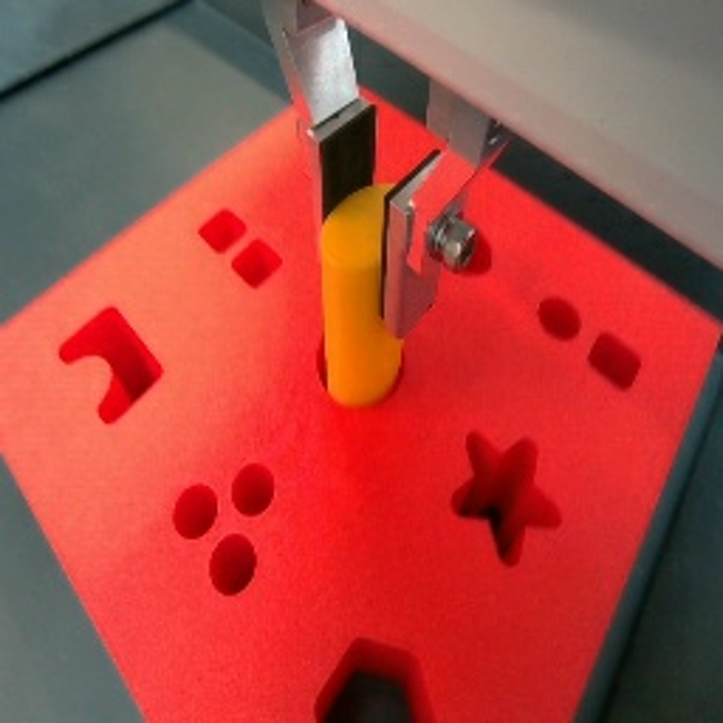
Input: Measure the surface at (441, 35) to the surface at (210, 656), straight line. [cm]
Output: ~13.6 cm
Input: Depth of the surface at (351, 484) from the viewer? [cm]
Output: ~15.6 cm
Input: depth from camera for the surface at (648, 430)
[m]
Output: ~0.169 m
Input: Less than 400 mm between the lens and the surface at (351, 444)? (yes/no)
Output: Yes
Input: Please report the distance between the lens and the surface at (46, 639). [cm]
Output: ~18.0 cm
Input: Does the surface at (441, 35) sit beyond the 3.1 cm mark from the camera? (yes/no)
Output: Yes
